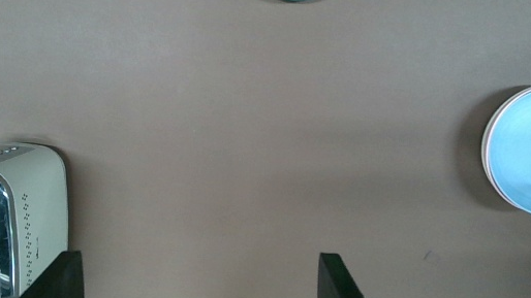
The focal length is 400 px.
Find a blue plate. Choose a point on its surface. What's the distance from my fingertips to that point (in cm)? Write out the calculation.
Where the fingertips would meet: at (200, 277), depth ≈ 16.4 cm
Blue plate: at (517, 144), depth ≈ 62.2 cm
Ahead = object depth - fingertip depth = 62.2 - 16.4 = 45.8 cm
Right of the fingertips ≈ 46.8 cm
Down from the fingertips ≈ -3.3 cm
Total distance = √(ahead² + right² + down²) = √(45.8² + 46.8² + (-3.3)²) = 65.6 cm
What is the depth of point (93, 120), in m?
0.649
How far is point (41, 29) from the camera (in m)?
0.632
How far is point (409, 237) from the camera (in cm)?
66.3
